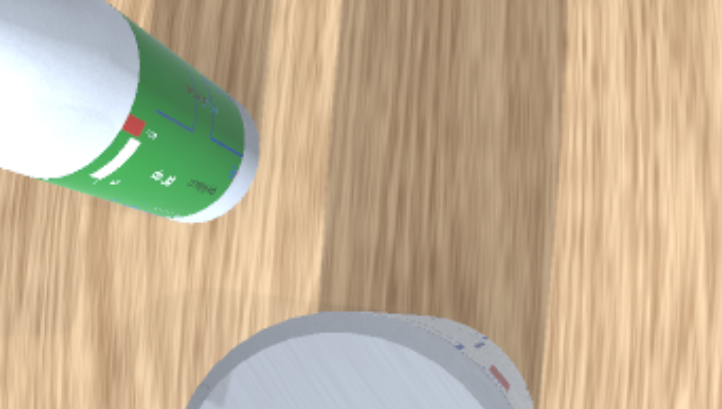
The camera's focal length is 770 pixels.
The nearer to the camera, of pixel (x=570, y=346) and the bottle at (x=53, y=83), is the bottle at (x=53, y=83).
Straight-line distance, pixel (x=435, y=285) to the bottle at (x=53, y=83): 13.8 centimeters.
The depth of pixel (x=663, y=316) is 22.8 centimeters.
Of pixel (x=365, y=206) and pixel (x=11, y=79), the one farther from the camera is pixel (x=365, y=206).
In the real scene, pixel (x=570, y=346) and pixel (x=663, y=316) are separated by 3.2 centimeters, point to point.
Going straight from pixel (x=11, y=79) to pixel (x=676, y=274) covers 19.8 centimeters.
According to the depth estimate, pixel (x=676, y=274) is 23.0 centimeters from the camera.
